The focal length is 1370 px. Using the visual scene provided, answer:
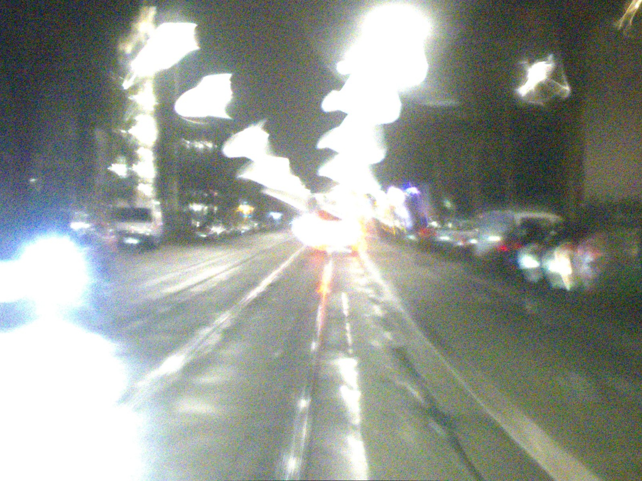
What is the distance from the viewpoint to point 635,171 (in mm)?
72235

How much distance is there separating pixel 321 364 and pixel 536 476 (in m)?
6.00

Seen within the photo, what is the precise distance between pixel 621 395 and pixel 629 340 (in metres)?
6.38

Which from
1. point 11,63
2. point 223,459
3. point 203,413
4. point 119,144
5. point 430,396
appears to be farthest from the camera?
point 119,144

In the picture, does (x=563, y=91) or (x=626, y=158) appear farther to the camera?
(x=626, y=158)

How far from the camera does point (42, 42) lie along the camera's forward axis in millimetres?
41753

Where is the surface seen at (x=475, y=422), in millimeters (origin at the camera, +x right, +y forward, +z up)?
(1168, 10415, -1370)

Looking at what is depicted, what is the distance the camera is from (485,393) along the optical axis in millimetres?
12162

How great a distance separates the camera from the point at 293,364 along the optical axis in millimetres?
13989

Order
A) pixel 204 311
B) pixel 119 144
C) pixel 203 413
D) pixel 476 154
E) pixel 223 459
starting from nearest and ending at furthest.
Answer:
pixel 223 459
pixel 203 413
pixel 204 311
pixel 119 144
pixel 476 154

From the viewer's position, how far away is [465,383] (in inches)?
499

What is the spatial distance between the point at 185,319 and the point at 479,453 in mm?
11404

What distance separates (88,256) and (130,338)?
4594 millimetres

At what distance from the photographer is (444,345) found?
16143 millimetres

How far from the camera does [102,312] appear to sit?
68.9 feet

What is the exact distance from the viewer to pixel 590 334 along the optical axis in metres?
19.0

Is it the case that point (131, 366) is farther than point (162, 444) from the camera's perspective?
Yes

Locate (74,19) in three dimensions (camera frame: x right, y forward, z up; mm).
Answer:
(-7078, 39449, 6293)

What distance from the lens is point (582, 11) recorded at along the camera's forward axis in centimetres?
3871

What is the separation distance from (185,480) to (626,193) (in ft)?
220

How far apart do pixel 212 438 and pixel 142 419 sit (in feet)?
3.51

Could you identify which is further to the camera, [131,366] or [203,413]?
[131,366]

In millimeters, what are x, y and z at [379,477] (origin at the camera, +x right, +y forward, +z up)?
(344, 8039, -1375)
